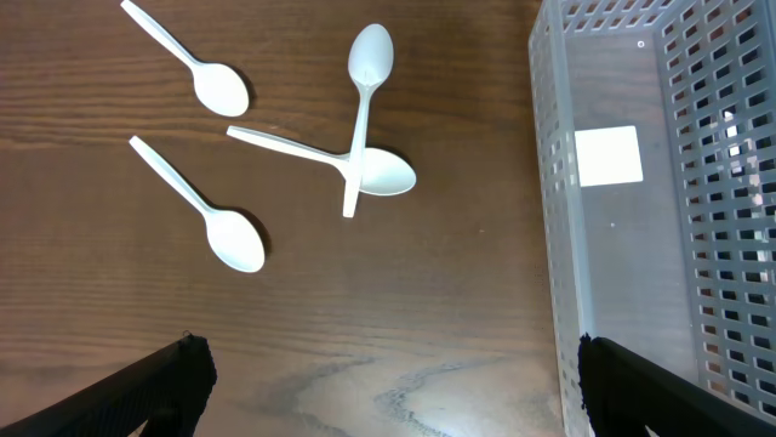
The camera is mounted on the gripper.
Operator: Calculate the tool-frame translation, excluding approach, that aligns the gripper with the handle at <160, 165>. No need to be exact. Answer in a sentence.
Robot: The in-plane displacement from the gripper axis to the handle at <160, 165> amounts to 198 mm to the left and 35 mm down.
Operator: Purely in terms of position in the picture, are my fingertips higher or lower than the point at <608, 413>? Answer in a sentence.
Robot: The fingertips are higher in the picture.
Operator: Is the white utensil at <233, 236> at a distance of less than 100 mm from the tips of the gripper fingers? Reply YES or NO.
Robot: NO
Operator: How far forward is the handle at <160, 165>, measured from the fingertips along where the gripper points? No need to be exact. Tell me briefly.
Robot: 251 mm.
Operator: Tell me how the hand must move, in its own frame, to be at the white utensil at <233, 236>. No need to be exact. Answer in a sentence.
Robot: It's 128 mm to the left, 81 mm down and 210 mm forward in the gripper's frame.
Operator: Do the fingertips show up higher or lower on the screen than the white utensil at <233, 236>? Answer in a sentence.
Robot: The fingertips are lower in the image.
